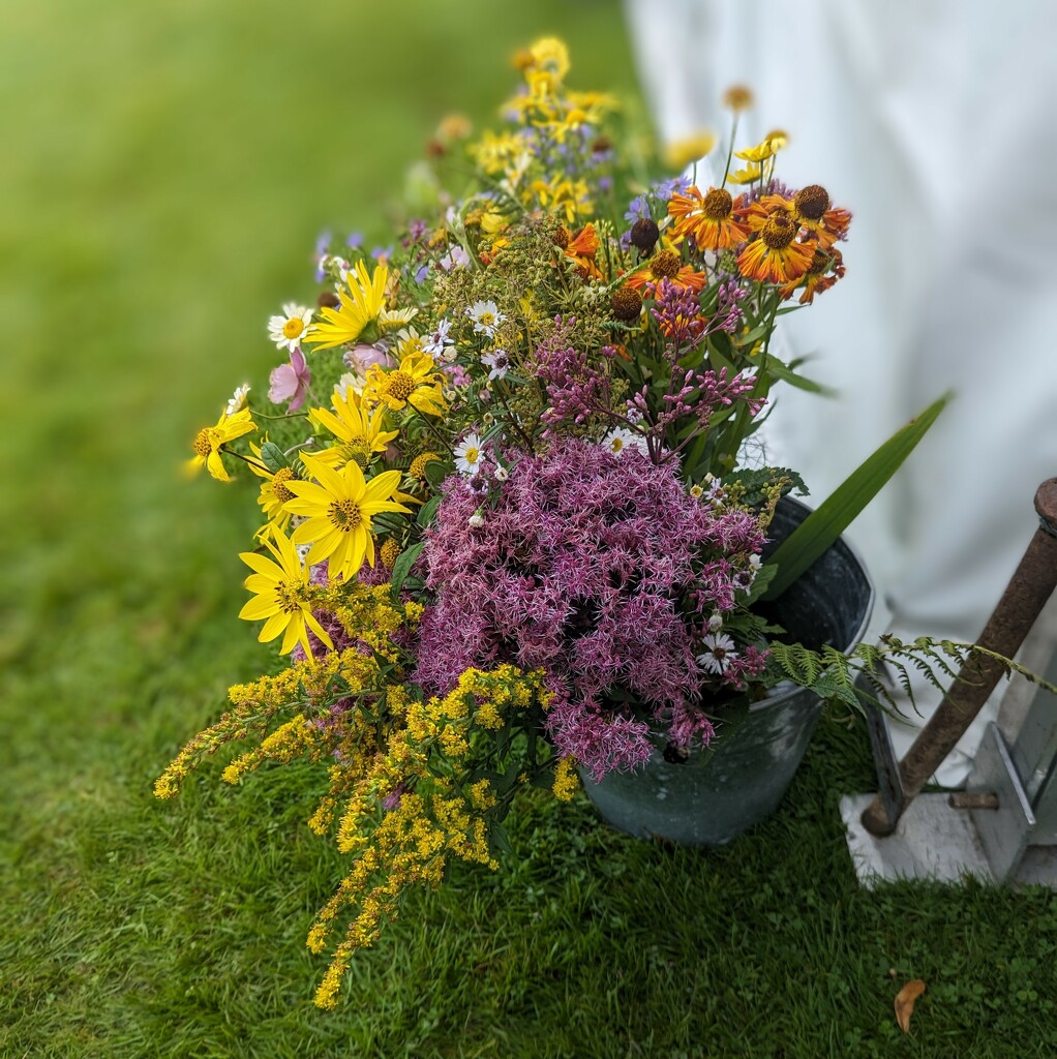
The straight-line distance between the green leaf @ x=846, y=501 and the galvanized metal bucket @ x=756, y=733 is 18.3 centimeters.
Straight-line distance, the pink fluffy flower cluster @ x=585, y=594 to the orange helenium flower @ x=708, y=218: 27.5 centimeters.
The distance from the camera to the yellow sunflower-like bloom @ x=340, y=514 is 89.2 centimeters.
